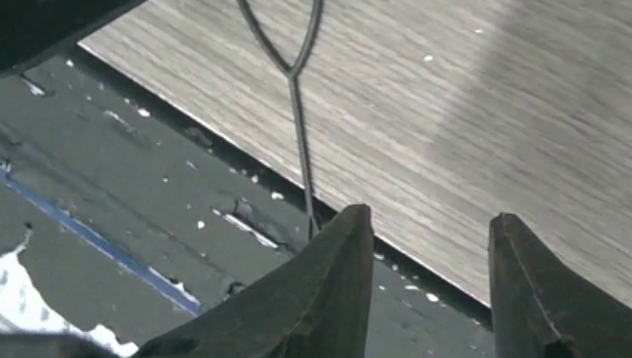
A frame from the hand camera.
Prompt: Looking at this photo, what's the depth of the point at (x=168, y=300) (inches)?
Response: 10.1

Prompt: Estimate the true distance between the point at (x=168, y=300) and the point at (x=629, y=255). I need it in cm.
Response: 16.3

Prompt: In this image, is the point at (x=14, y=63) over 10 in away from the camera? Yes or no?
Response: No.

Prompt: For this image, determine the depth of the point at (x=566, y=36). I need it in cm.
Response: 15.5

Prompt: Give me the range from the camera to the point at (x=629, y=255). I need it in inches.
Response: 6.5

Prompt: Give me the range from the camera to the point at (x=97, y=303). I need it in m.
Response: 0.275

